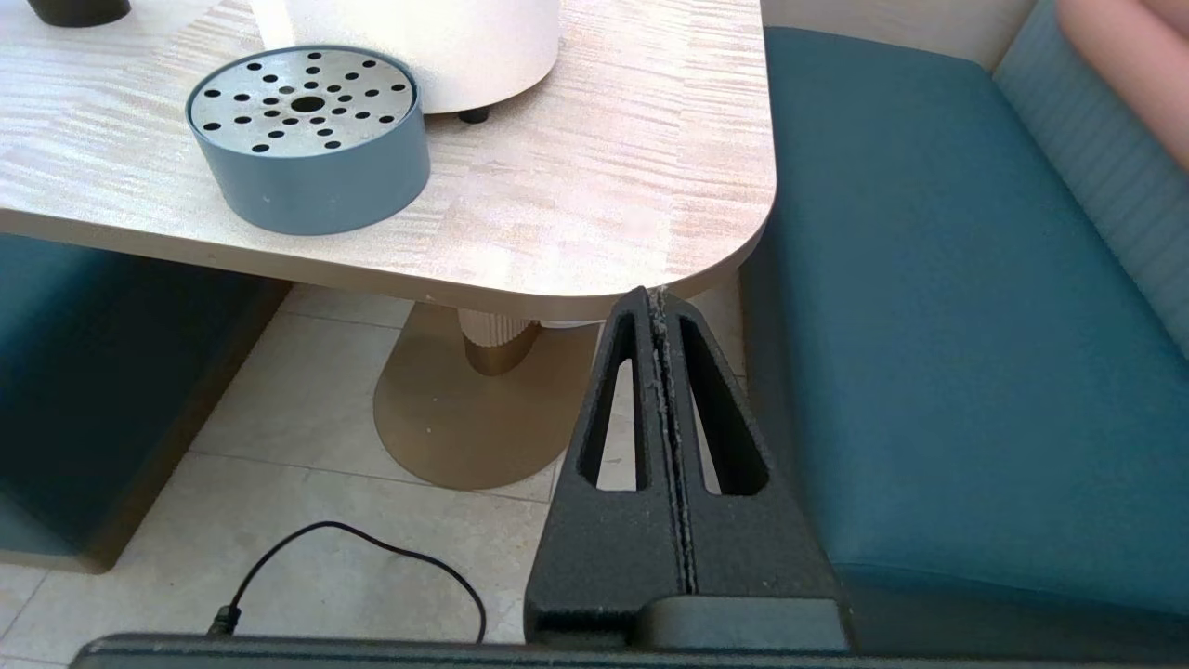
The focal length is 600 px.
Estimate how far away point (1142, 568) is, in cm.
57.5
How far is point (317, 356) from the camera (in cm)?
111.2
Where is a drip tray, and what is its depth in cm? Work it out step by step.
Location: (308, 137)
Endpoints: (204, 155), (423, 124)
Span in the image = √((423 − 204)² + (155 − 124)²) = 221 px
Actual span ≈ 11.1 cm
Distance from the camera = focal length × actual span / span in the image = 600 × 11.1 / 221 = 30.1 cm
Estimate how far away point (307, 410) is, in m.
1.038
